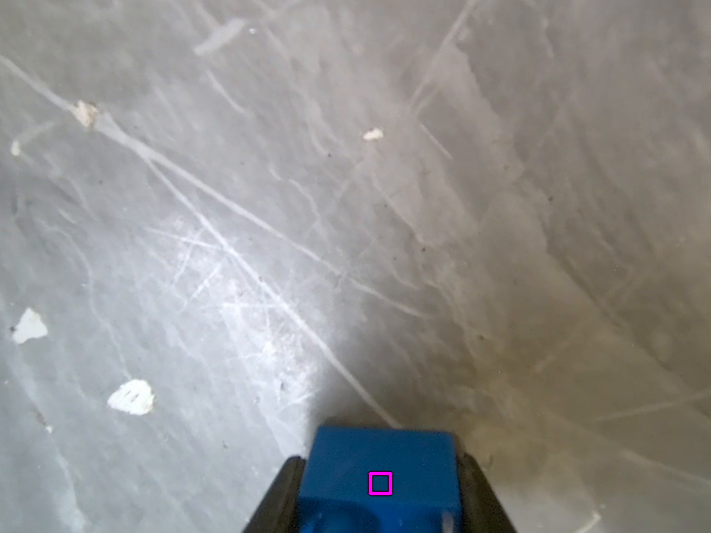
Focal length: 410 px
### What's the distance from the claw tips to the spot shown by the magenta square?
1.6 cm

